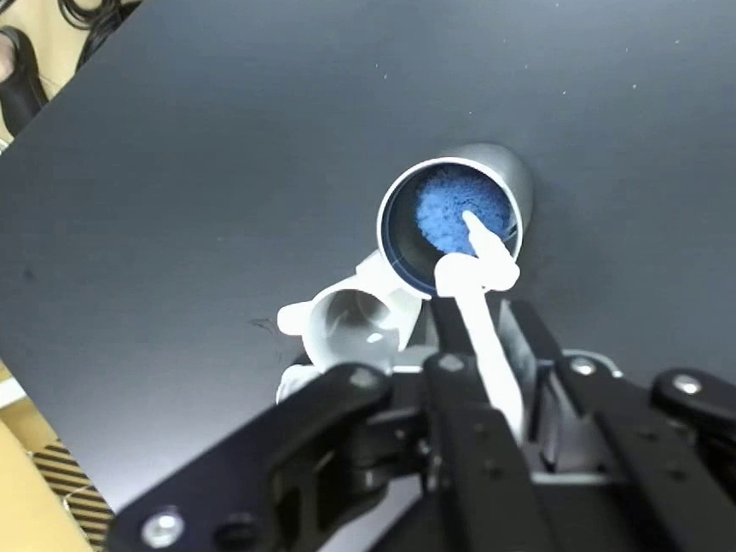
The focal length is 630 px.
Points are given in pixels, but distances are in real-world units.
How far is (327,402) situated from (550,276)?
0.50 meters

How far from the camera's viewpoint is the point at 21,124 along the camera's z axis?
1.57 metres

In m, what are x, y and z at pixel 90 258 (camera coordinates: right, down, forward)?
(-0.312, -0.020, 0.705)

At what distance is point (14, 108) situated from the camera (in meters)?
1.55

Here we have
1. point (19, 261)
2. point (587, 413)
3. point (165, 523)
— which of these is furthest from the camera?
point (19, 261)

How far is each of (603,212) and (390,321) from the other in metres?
0.21

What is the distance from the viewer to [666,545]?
0.08 metres

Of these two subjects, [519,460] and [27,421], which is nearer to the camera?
[519,460]

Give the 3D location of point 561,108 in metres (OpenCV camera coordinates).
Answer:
(0.169, -0.146, 0.546)

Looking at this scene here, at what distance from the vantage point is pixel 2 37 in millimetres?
1555

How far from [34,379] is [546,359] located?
776 mm

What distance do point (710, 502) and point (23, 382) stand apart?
0.83 meters

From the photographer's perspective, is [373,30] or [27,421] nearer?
[373,30]

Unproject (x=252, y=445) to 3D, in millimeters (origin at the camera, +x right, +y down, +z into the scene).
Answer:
(-18, 27, 100)

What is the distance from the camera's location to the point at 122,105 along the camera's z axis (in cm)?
65.5

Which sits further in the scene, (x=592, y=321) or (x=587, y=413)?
(x=592, y=321)

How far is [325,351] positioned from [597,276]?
0.837ft

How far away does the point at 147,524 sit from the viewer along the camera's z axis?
0.275 ft

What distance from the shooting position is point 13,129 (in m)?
1.58

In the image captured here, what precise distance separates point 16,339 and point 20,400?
0.99m

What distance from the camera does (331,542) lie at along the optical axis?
2.293ft

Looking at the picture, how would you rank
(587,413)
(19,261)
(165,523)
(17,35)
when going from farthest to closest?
(17,35) > (19,261) > (587,413) > (165,523)

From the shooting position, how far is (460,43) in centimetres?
55.6
